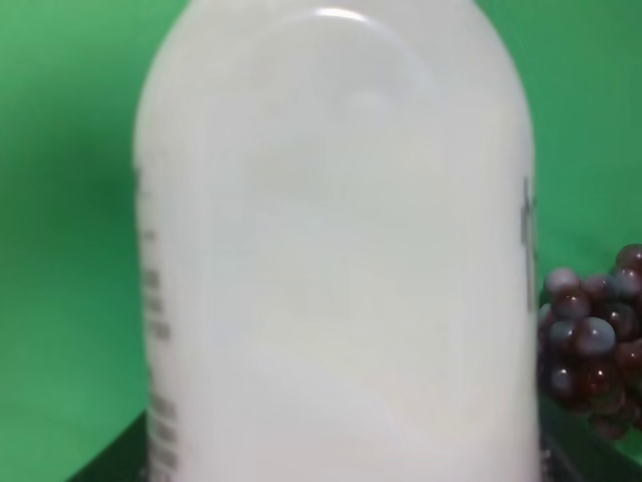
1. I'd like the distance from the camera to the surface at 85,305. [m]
0.315 m
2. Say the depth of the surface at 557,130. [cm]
36.9 cm
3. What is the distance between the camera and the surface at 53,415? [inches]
11.6 in
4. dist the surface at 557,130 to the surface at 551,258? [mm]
81 mm
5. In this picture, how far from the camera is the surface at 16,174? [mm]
328 mm
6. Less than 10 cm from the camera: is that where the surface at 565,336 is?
No
